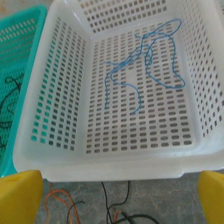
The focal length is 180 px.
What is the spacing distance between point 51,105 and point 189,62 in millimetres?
228

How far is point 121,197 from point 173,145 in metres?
0.108

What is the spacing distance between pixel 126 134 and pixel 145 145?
3.5 cm

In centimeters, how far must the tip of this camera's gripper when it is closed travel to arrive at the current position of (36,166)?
16.0

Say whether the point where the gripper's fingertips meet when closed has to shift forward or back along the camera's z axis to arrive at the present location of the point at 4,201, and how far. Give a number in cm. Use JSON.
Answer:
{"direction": "back", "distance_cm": 2.6}

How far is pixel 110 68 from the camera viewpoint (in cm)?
36.4

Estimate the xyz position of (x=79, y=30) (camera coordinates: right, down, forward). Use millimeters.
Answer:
(-69, -176, 394)

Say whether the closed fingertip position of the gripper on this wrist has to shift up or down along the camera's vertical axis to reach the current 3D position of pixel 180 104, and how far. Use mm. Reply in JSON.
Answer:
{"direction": "up", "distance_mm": 46}

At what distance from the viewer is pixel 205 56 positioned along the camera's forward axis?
8.41 inches

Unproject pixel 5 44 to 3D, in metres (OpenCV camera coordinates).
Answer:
(-0.260, -0.163, 0.449)

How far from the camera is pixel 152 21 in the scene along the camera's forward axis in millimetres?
371

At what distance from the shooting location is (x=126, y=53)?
0.363 meters

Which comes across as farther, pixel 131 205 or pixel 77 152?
pixel 77 152

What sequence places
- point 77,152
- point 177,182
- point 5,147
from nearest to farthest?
point 177,182 < point 77,152 < point 5,147

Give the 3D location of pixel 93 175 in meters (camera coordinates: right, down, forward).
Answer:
(-0.018, 0.063, 0.183)

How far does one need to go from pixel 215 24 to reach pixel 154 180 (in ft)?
0.696

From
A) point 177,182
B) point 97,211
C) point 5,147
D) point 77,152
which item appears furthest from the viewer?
point 5,147

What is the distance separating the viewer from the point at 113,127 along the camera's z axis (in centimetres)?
31.1

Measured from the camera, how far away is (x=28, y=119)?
0.837 ft

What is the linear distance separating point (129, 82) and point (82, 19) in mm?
181

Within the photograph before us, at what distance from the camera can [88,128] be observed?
12.89 inches

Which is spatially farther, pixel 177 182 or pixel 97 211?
pixel 97 211

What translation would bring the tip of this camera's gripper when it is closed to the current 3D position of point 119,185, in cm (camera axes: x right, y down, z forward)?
(0.7, 7.6, 18.0)

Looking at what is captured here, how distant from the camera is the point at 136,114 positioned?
0.300 m

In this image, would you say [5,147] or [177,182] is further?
[5,147]

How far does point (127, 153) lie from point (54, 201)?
5.72 inches

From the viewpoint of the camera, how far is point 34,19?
15.33 inches
